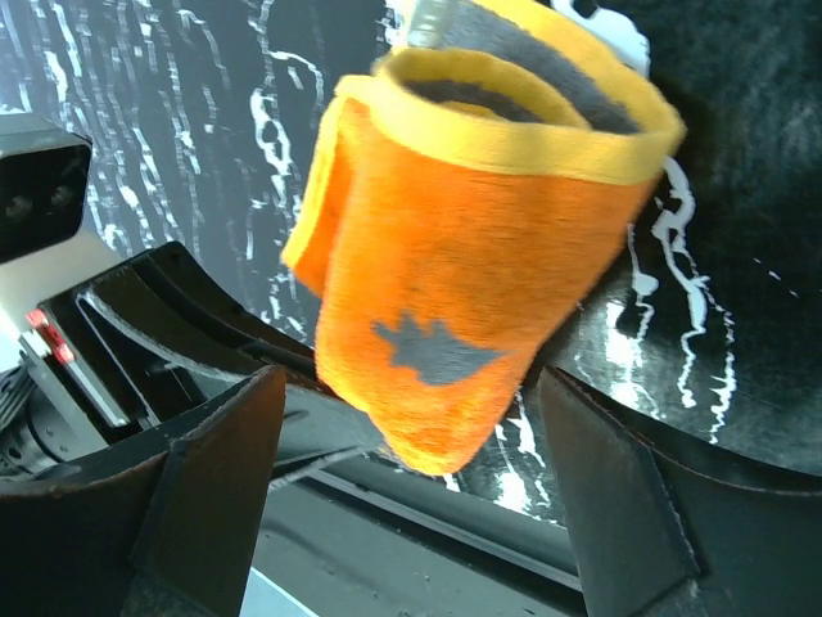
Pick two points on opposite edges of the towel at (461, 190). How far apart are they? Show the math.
Physical size ~ 13.3 cm
Edge pixels: (327, 382), (577, 27)
Apparent size = sqrt((577 - 327)**2 + (382 - 27)**2) = 434 px
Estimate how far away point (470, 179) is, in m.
0.111
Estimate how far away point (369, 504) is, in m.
0.308
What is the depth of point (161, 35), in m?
0.297
